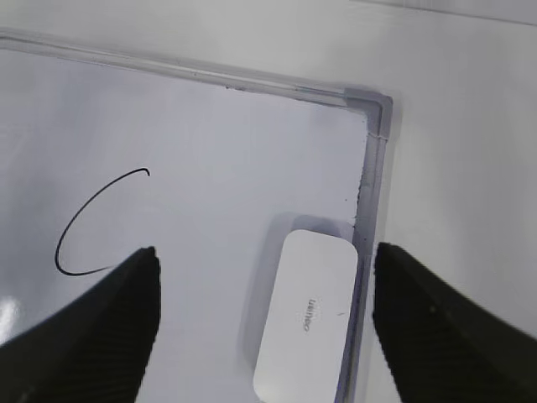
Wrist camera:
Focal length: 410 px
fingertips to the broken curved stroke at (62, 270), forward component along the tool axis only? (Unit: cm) 20.1 cm in the pointing direction.
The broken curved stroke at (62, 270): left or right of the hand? Confirmed: left.
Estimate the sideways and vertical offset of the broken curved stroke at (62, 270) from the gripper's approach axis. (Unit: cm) It's 17.2 cm left and 14.1 cm down.
